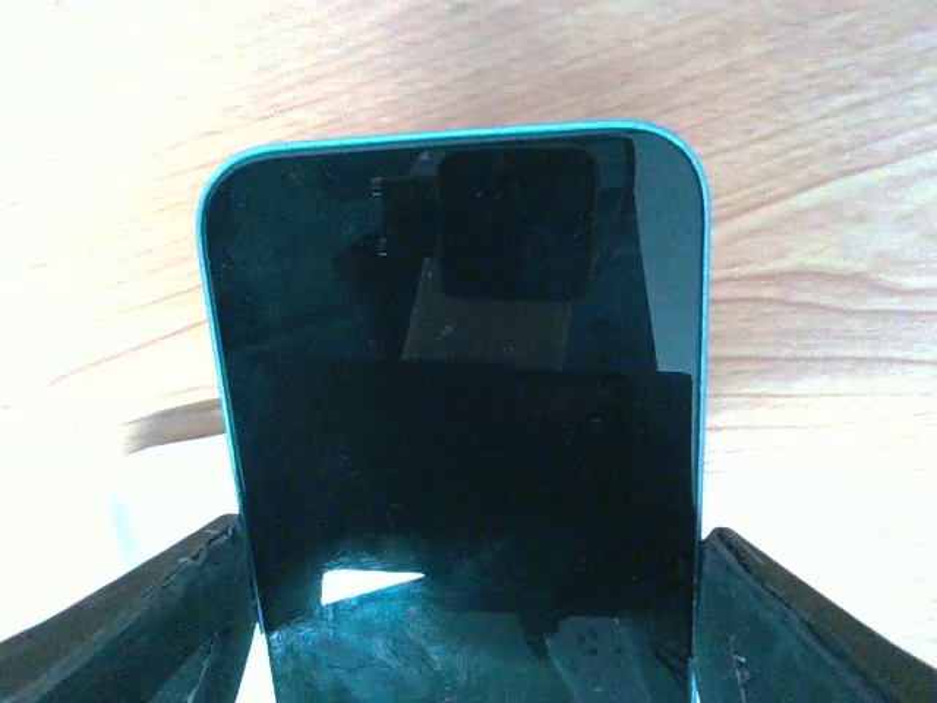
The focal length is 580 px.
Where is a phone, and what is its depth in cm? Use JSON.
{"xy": [457, 318], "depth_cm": 8.0}
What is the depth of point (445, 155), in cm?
7.6
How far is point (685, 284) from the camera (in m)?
0.077
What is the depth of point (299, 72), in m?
0.134
